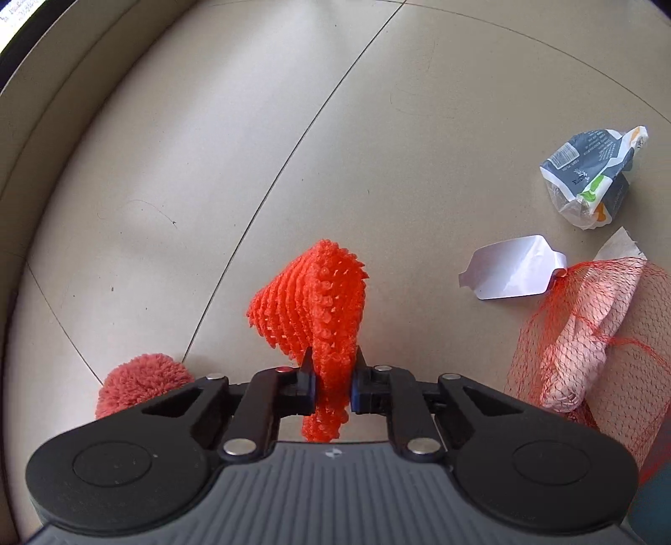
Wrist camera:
farther item, the spot at pixel 518,328 vs the spot at pixel 238,83: spot at pixel 238,83
depth reading for the spot at pixel 190,290 (inches): 10
lens-to-spot at pixel 503,231 distance (inches): 9
the spot at pixel 511,193 depth from viewpoint (inches): 9
the spot at pixel 593,269 z-depth (inches): 7
the spot at pixel 518,328 to the spot at pixel 593,269 straight line (inches): 3
depth at the spot at pixel 190,282 (inches): 10
the spot at pixel 238,83 ↔ the spot at pixel 511,193 distance (inches): 12
